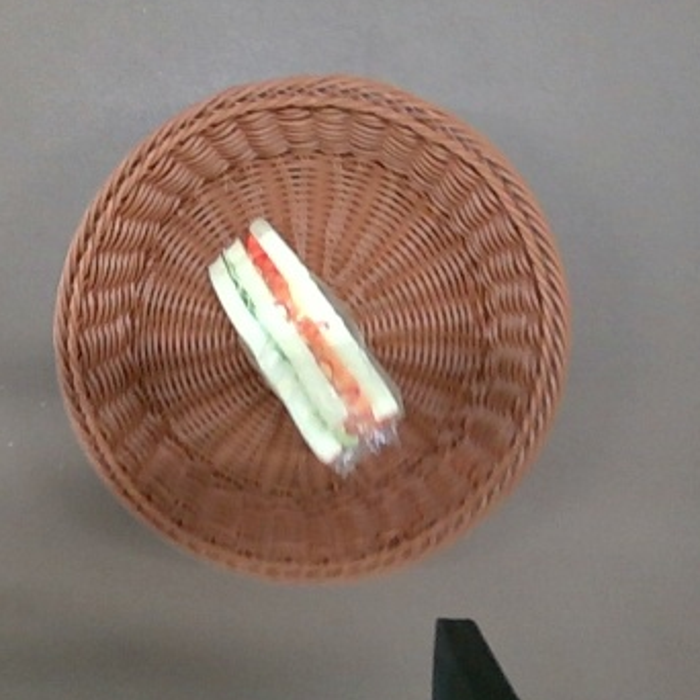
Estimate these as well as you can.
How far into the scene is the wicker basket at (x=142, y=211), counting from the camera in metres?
0.460 m
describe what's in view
A plastic-wrapped sandwich with red and green fillings lies in a round brown wicker basket on a plain grey surface.
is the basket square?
No, it's round.
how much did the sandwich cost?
Can't tell from the photo.
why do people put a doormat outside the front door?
So people can wipe dirt off their shoes before coming in.
